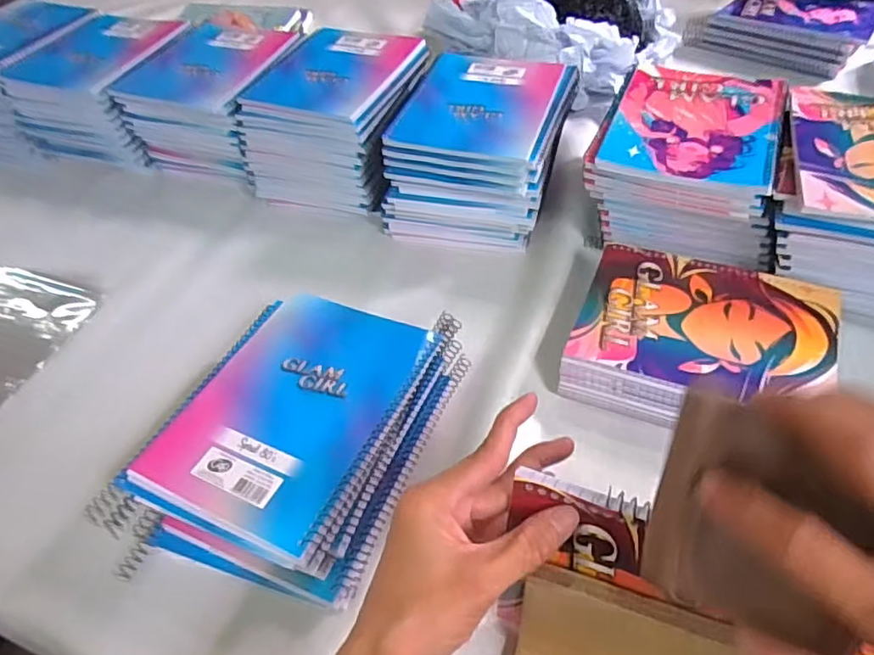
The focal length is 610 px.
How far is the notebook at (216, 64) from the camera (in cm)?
74.3
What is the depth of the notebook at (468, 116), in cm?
64.6
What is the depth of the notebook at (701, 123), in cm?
59.2
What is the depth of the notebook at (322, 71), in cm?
72.0
